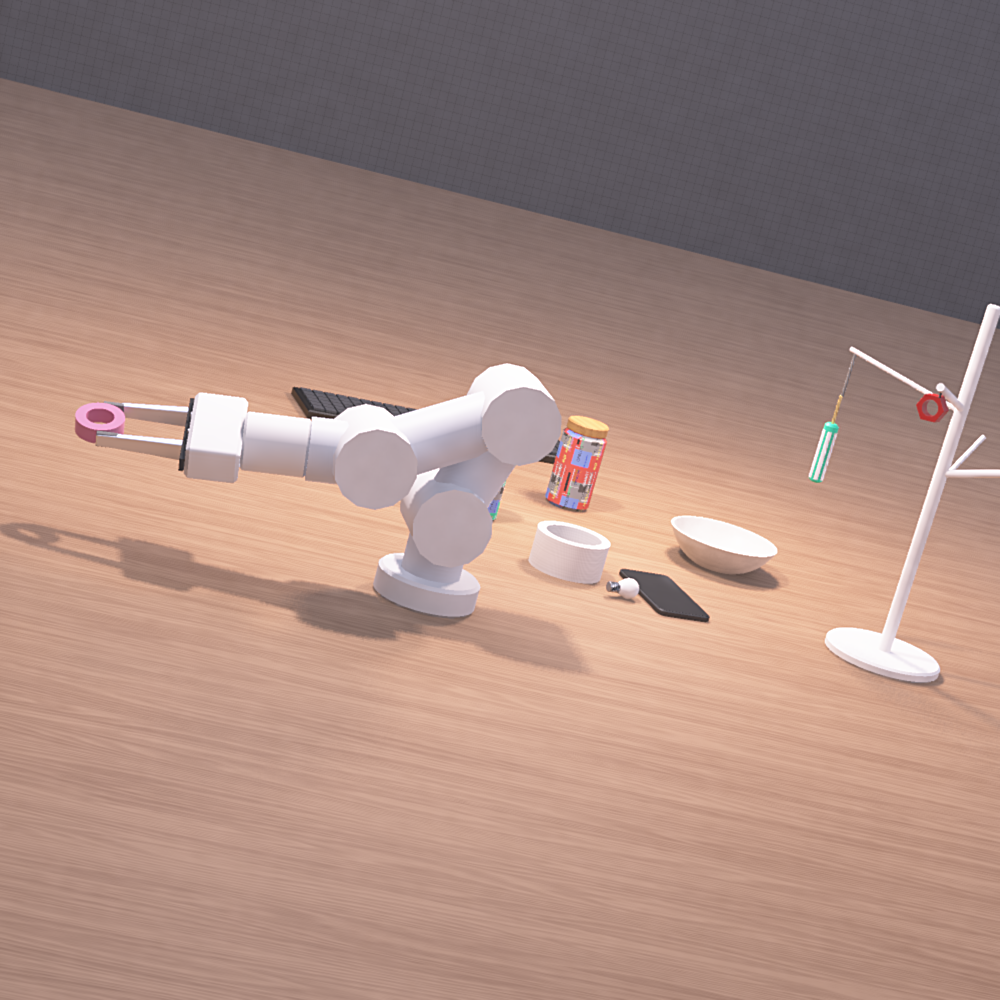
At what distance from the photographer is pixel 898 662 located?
115.16 inches

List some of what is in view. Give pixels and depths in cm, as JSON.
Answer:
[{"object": "screwdriver", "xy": [824, 448], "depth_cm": 297.0}]

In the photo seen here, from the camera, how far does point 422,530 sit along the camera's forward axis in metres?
2.629

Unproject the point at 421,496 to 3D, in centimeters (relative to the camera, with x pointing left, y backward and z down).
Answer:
(9.0, -264.1, -0.4)

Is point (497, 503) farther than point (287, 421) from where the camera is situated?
Yes

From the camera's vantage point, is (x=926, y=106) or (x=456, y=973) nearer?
(x=456, y=973)

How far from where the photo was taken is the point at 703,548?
312.9 centimetres

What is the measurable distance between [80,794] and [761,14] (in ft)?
14.961

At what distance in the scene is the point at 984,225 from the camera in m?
6.322

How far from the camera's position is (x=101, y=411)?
2584 mm

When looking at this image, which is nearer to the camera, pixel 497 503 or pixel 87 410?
pixel 87 410

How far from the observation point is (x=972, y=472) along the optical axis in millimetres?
2875

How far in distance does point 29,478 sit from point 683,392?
1.830 meters

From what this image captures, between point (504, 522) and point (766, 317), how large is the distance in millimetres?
2498

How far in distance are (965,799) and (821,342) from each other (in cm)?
291.5

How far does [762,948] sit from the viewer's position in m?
2.011

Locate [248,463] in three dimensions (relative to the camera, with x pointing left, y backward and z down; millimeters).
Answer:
(281, -2568, -41)

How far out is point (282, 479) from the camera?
3043mm
